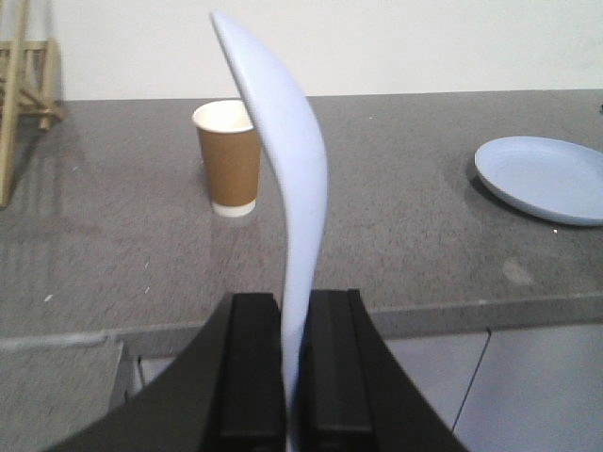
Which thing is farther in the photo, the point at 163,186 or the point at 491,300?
the point at 163,186

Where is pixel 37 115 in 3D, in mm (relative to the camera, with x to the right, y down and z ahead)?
(-431, -155, 798)

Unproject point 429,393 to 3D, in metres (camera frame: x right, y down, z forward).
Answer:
(0.174, 0.235, 0.586)

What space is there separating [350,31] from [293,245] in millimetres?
878

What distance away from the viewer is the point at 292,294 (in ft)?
0.341

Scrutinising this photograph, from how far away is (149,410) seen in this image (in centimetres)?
7.1

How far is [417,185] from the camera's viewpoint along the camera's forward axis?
681mm

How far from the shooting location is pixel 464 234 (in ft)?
1.915

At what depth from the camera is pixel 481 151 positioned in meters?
0.710

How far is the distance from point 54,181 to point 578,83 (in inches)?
41.20

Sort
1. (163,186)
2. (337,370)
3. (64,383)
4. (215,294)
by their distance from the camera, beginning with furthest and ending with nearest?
(163,186), (215,294), (64,383), (337,370)

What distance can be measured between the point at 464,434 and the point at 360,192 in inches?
14.69

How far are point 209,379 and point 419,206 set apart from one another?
589 millimetres

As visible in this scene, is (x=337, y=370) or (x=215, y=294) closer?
(x=337, y=370)

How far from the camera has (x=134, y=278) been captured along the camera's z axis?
19.99 inches

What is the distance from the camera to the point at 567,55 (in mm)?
975

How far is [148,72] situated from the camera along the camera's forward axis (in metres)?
0.903

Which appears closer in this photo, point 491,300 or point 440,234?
point 491,300

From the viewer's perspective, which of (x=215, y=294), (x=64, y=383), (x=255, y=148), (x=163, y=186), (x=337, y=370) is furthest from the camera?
(x=163, y=186)

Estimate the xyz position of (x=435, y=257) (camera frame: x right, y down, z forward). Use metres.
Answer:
(0.172, 0.061, 0.550)

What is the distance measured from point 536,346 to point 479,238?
144 mm

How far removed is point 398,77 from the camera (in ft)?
3.158

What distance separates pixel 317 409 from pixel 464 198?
0.624 m
